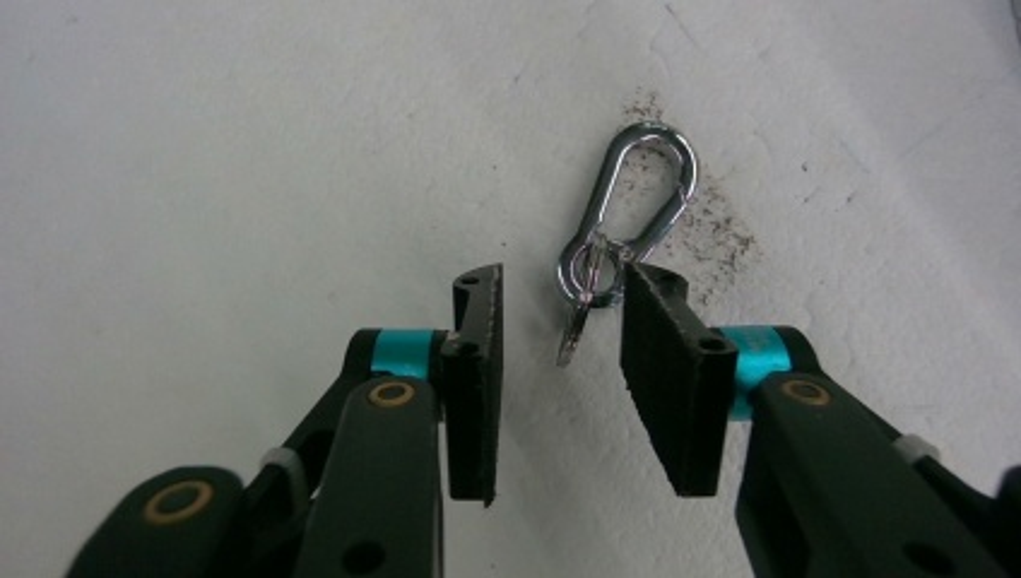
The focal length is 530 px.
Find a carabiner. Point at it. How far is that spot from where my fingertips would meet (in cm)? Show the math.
Where the fingertips would meet: pixel (551, 319), depth ≈ 11.2 cm
Carabiner: pixel (646, 133), depth ≈ 12.8 cm
Forward = object depth − fingertip depth = 12.8 − 11.2 = 1.6 cm
Right of the fingertips ≈ 2.5 cm
Down from the fingertips ≈ -4.5 cm
Distance = √(forward² + right² + down²) = √(1.6² + 2.5² + (-4.5)²) = 5.4 cm
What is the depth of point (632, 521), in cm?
12.5
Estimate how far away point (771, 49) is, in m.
0.13
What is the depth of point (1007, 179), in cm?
12.7
